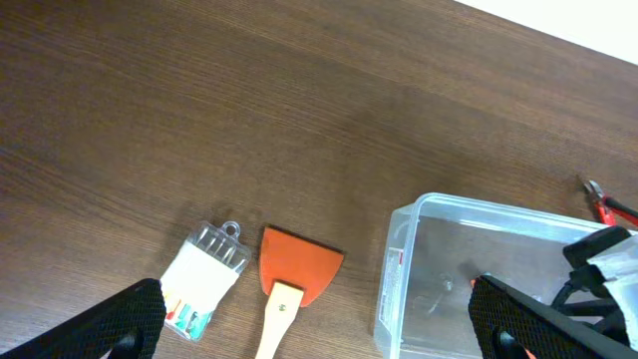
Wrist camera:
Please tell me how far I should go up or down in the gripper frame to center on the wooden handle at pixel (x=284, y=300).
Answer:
Down: 20.3 centimetres.
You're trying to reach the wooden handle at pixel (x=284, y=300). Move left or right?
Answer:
Left.
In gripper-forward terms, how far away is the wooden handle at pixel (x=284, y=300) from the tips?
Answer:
18.9 centimetres.
